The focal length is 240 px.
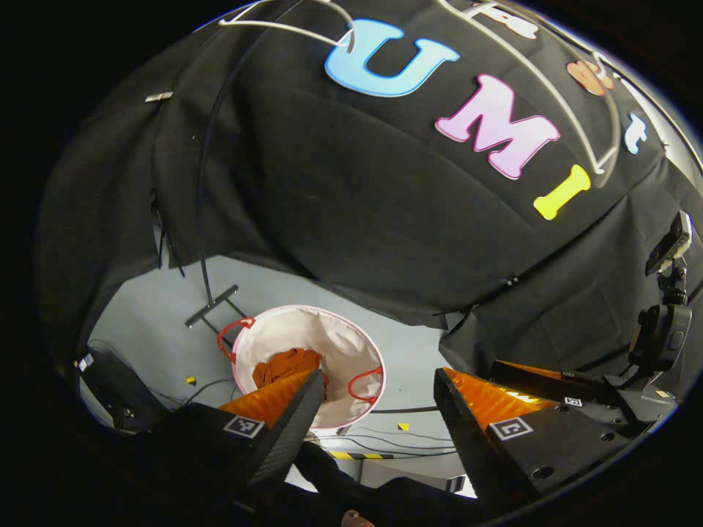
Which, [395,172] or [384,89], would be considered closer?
[384,89]

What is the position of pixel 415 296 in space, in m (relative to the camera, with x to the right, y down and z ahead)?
(0.280, 0.167, 0.992)

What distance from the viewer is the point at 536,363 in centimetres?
60.2

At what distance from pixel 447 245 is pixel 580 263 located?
514mm

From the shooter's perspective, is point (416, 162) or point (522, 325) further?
point (522, 325)

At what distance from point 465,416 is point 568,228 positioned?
861 millimetres

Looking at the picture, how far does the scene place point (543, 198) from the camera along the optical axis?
517 millimetres

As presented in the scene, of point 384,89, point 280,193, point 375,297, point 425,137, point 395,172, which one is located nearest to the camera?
point 384,89

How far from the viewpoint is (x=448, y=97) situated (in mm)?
403

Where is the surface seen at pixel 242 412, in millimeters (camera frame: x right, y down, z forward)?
(-52, 74, 76)

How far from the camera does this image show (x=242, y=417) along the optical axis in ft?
0.221

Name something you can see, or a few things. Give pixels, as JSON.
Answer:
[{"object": "pale grey floor", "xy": [154, 322]}]

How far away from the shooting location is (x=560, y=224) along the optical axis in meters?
0.542

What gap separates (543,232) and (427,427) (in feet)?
3.604

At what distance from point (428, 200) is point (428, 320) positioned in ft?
2.546

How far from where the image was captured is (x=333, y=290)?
1.097 m

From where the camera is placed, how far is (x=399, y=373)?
985mm

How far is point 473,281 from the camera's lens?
33.38 inches
